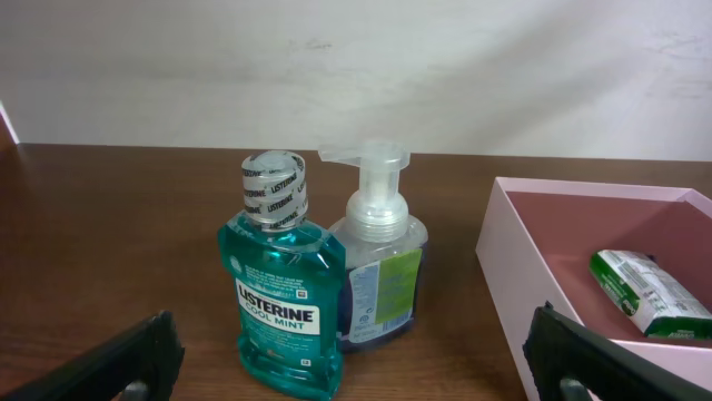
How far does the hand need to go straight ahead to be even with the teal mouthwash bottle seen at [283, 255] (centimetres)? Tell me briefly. 8.4 centimetres forward.
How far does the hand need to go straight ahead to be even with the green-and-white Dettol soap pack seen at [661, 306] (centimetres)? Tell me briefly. 15.6 centimetres forward.
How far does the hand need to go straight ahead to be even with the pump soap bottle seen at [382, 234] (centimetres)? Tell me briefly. 12.7 centimetres forward.
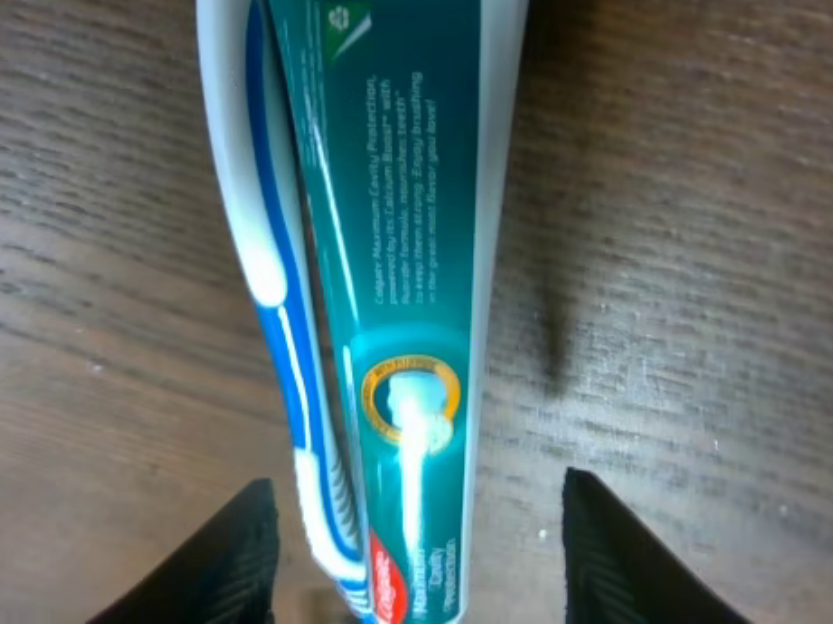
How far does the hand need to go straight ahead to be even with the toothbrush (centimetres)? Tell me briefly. 0.8 centimetres forward.
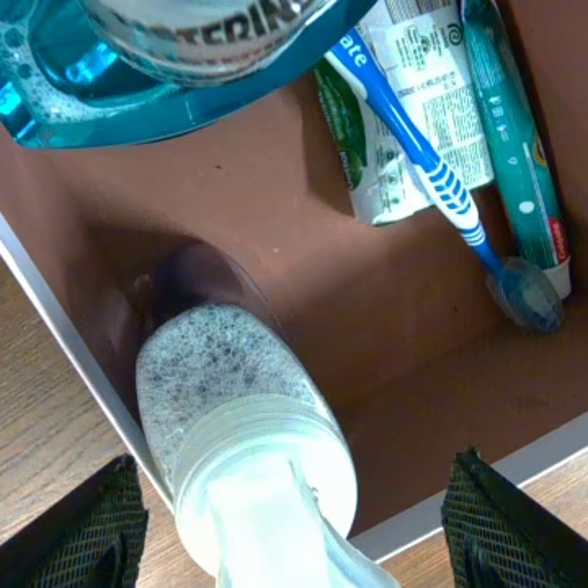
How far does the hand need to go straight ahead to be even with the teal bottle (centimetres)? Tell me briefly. 1.5 centimetres forward.
